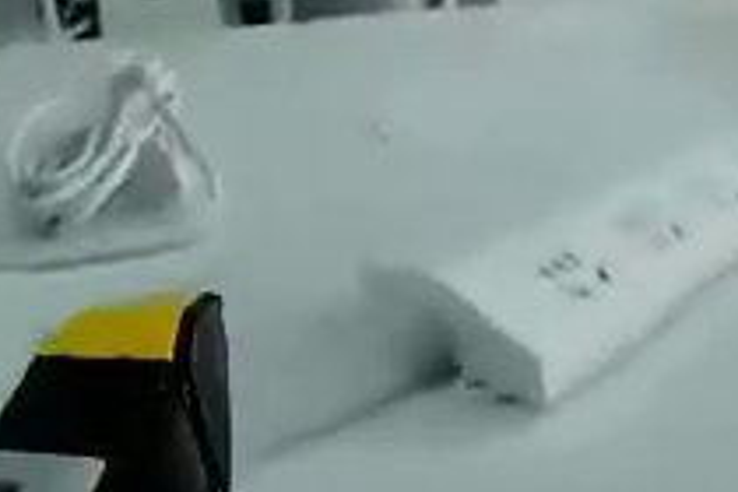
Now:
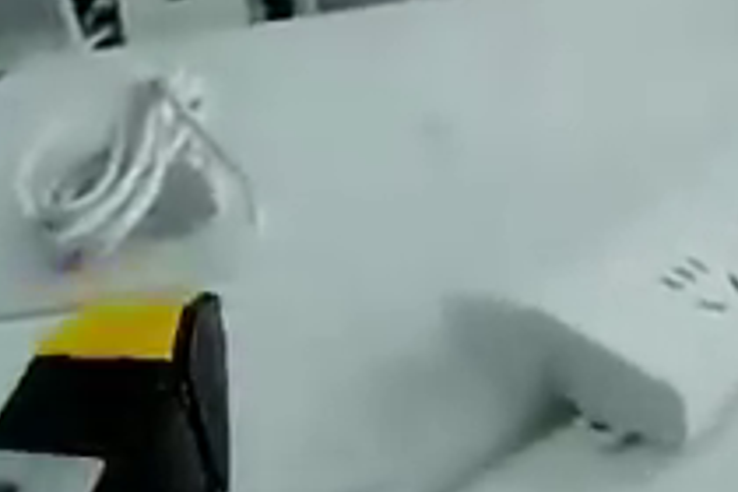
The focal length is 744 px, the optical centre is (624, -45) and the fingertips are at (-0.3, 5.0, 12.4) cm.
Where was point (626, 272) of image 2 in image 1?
[518, 259]
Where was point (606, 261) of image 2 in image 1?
[507, 252]
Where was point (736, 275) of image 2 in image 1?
[606, 271]
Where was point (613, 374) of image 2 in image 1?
[492, 340]
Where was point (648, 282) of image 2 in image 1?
[534, 271]
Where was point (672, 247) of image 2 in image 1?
[561, 244]
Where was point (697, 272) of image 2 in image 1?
[573, 266]
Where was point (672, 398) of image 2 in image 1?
[538, 364]
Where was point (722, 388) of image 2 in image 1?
[583, 362]
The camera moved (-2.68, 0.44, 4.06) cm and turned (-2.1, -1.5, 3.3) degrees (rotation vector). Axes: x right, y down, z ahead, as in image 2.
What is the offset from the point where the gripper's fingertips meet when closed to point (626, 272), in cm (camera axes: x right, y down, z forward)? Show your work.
Same point in image 1: (518, 259)
Lens distortion: too large to triangulate
Depth ~ 21.3 cm
Right of the camera ~ 0.1 cm
Down from the camera ~ 9.7 cm
Offset = (right, down, depth) - fingertips = (0.1, 9.7, 21.3) - (-0.3, 5.0, 12.4) = (0.4, 4.7, 8.9) cm
If I closed now, would that point be between the fingertips? no
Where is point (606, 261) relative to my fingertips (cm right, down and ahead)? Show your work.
Same point in image 1: (507, 252)
Lens distortion: too large to triangulate
Depth ~ 21.9 cm
Right of the camera ~ -0.6 cm
Down from the camera ~ 9.6 cm
Offset = (right, down, depth) - fingertips = (-0.6, 9.6, 21.9) - (-0.3, 5.0, 12.4) = (-0.3, 4.6, 9.5) cm
If I closed now, would that point be between the fingertips? no
